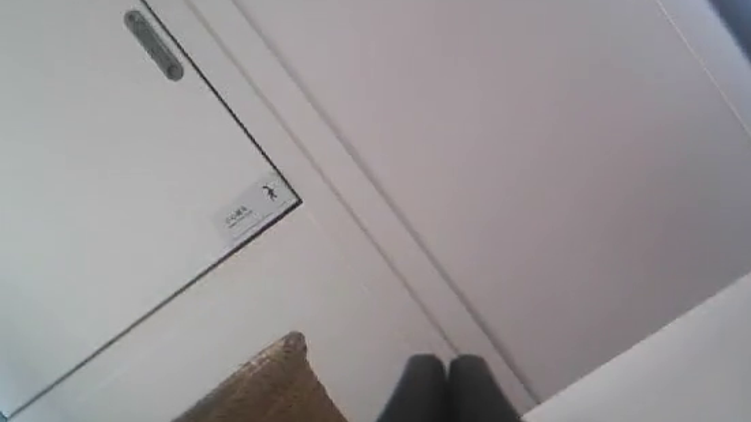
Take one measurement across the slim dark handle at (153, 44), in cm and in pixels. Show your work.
Actual size ~ 15.2 cm
Edges: (127, 11), (180, 78)
Apparent size = sqrt((180 - 127)**2 + (78 - 11)**2) = 85 px
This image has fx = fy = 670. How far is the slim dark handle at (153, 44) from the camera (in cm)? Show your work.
Depth = focal length * actual size / apparent size = 670 * 15.2 / 85 = 119.8 cm
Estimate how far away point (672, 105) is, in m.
1.167
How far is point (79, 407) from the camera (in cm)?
139.3
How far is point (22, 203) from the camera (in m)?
1.319
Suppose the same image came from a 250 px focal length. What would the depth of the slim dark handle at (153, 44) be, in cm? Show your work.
Depth = focal length * actual size / apparent size = 250 * 15.2 / 85 = 44.7 cm
